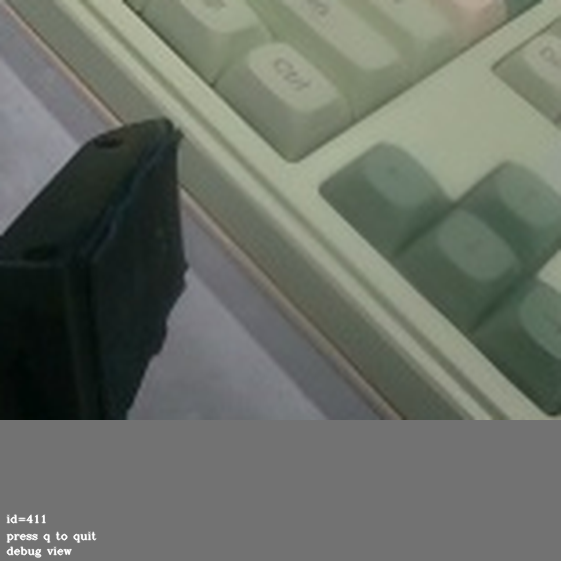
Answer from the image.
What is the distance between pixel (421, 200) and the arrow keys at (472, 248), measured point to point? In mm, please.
About 13 millimetres apart.
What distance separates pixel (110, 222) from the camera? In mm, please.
Its depth is about 79 millimetres.
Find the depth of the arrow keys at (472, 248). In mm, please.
138 millimetres or so.
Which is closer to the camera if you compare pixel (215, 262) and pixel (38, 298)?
Pixel (38, 298), by the look of it.
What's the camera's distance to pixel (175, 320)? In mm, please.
I'd estimate 150 millimetres.
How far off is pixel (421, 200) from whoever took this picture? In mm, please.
Looks like 143 millimetres.
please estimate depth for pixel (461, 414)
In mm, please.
About 131 millimetres.
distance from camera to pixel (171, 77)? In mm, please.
Close to 156 millimetres.
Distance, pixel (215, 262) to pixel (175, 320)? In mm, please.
Around 15 millimetres, point to point.
